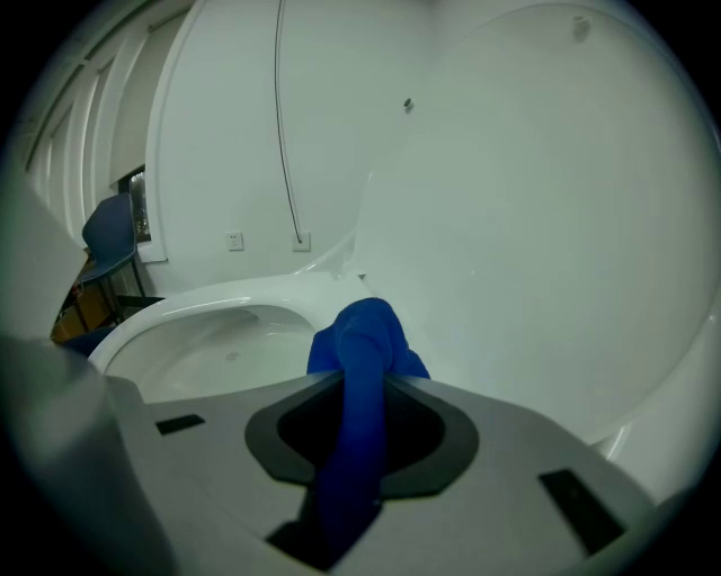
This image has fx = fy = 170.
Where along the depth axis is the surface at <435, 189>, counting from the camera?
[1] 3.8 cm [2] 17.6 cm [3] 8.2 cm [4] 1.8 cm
[2] 17.6 cm
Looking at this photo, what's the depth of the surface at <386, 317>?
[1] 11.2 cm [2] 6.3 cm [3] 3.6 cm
[1] 11.2 cm
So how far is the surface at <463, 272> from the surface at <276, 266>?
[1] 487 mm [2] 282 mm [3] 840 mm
[3] 840 mm
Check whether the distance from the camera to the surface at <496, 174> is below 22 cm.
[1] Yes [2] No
[1] Yes
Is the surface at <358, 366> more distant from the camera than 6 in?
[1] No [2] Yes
[1] No
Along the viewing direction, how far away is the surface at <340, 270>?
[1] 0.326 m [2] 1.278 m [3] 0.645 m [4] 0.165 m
[1] 0.326 m
